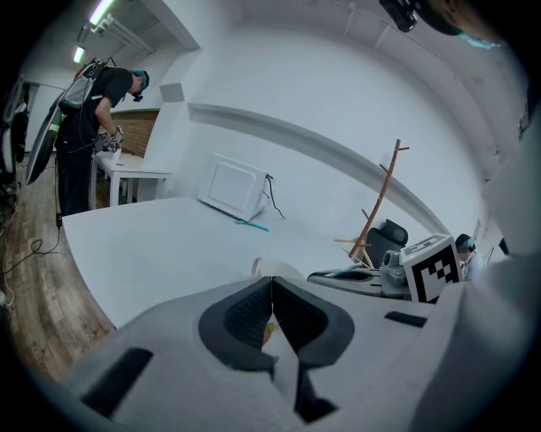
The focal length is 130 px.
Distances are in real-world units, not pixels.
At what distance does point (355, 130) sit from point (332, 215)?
74.6 centimetres

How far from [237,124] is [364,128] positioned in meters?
1.114

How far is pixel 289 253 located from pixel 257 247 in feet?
0.438

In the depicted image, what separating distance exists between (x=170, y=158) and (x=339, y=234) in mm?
1835

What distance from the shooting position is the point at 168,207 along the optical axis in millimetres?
411

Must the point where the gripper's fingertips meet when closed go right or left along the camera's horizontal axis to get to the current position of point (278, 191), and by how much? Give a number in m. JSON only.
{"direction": "right", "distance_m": 0.060}

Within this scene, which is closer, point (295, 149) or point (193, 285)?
point (193, 285)

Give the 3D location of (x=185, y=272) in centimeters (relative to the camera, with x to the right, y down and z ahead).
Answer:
(-16.8, 11.2, 21.3)

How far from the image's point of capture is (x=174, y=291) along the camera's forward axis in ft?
0.542

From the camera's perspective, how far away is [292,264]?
0.409 m

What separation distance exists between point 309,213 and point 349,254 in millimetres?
472

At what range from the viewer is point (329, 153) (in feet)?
3.229

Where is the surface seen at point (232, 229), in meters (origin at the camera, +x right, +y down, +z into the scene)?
(-0.144, 0.055, 0.473)

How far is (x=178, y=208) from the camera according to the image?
1.435 ft

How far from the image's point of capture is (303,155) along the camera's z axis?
39.99 inches

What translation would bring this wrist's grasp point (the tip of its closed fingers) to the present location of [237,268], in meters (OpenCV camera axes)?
(-0.089, 0.076, 0.180)

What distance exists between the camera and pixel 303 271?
393 millimetres

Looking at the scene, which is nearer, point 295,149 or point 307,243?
point 307,243

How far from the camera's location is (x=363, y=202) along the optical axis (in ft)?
3.312

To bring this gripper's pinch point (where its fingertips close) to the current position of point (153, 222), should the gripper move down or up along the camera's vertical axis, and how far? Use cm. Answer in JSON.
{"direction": "up", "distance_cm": 3.4}

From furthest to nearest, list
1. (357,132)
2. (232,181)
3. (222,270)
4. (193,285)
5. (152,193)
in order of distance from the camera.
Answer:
(152,193)
(357,132)
(232,181)
(222,270)
(193,285)

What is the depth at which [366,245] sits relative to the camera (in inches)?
31.58

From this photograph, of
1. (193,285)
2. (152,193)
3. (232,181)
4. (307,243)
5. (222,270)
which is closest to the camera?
(193,285)

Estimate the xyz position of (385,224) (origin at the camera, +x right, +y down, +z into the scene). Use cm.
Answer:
(107.4, 8.7, 96.3)

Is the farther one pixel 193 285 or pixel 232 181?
pixel 232 181

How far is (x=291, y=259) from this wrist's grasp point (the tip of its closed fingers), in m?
0.351

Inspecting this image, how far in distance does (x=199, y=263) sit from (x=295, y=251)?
1.241ft
